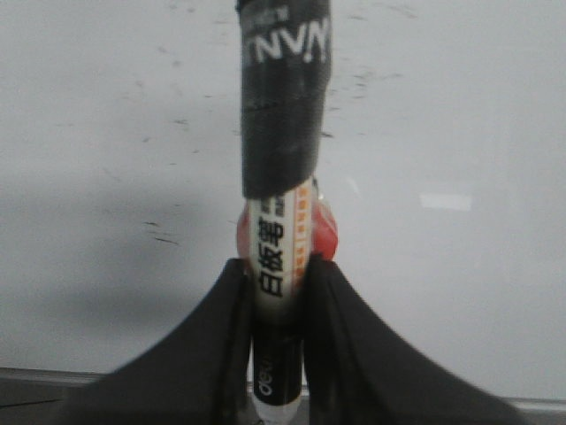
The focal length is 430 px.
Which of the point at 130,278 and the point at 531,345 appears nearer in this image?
the point at 130,278

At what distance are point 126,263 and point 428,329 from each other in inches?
7.92

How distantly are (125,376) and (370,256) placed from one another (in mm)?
211

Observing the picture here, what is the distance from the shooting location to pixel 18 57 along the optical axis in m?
0.19

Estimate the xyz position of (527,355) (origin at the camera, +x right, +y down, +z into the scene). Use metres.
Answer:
(0.169, 0.112, 0.303)

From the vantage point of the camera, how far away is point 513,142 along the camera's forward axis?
0.691 ft

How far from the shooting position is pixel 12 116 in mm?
208

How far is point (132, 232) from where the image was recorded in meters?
0.25

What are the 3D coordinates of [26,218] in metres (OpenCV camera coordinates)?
(-0.145, 0.014, 0.247)

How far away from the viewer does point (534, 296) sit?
0.27 m

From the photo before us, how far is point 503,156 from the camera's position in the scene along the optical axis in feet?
0.71

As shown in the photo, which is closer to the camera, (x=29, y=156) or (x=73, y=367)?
(x=29, y=156)

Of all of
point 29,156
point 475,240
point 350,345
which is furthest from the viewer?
point 475,240

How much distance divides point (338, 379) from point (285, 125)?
0.155ft

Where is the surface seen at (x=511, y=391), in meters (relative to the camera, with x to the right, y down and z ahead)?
(0.171, 0.149, 0.328)

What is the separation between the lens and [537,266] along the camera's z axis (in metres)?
0.26

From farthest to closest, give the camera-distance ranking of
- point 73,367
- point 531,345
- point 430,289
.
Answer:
1. point 73,367
2. point 531,345
3. point 430,289

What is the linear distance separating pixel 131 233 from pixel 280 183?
0.18m

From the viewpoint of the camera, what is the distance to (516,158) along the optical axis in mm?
216

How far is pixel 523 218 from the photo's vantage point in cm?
23.6

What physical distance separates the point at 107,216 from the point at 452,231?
7.61 inches

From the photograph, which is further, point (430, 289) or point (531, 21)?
point (430, 289)

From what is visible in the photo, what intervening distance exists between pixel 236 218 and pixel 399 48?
4.81 inches
